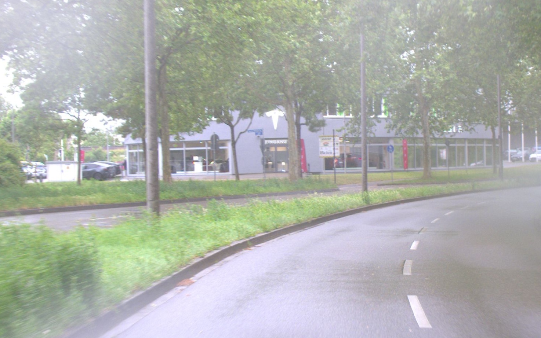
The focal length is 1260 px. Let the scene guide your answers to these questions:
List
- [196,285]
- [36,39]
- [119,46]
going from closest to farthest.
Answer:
[196,285], [36,39], [119,46]

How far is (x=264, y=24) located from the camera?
5217 centimetres

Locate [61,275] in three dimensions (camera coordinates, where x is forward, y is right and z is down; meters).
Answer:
(10.54, -1.75, 0.88)

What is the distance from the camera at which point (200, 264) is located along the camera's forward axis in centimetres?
1816

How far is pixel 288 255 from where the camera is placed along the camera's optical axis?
2244 cm

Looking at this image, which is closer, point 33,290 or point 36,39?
point 33,290

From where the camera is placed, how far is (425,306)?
47.7 ft

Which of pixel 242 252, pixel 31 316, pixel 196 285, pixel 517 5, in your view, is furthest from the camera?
pixel 517 5

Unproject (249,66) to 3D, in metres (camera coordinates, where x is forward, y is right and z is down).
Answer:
(58.84, -1.01, -4.76)

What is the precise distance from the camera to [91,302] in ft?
36.5

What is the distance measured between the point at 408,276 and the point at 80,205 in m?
25.7

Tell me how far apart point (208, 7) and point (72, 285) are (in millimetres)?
40541

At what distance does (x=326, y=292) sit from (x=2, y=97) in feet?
90.8

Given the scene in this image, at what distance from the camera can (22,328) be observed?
9.14 meters

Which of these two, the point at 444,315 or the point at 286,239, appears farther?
the point at 286,239

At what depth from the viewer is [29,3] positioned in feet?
132

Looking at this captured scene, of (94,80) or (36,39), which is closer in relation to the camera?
(36,39)

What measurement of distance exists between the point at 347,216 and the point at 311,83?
3615cm

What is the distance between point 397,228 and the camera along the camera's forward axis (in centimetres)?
3326

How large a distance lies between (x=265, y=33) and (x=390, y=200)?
9.46m

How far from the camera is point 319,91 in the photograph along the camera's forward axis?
7078cm

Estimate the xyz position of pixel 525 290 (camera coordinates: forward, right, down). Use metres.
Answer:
(16.48, 3.35, 1.59)

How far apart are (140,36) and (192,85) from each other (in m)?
12.4
